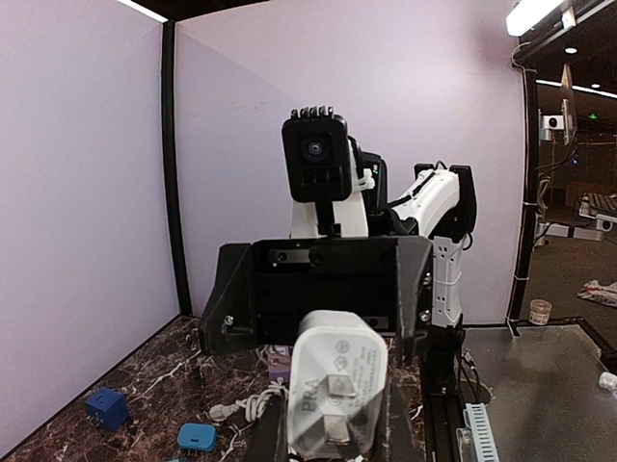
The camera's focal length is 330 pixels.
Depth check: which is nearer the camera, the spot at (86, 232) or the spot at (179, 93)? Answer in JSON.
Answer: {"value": "spot at (86, 232)"}
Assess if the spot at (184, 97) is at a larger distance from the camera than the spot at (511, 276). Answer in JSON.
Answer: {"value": true}
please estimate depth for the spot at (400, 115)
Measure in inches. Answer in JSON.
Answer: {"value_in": 30.4}
